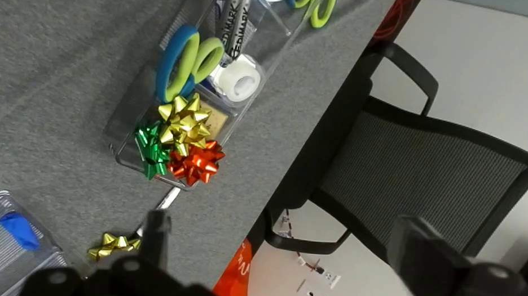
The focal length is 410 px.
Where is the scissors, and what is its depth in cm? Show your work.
Position in the image: (198, 54)
Endpoints: (169, 102), (199, 40)
Span in pixels = sqrt((199 - 169)^2 + (102 - 40)^2) = 69 px
Actual span: about 6.7 cm
Depth = focal length * actual span / span in pixels = 410 * 6.7 / 69 = 39.8 cm
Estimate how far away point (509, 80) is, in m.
1.566
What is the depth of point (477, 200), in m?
1.091
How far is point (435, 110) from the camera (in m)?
1.704
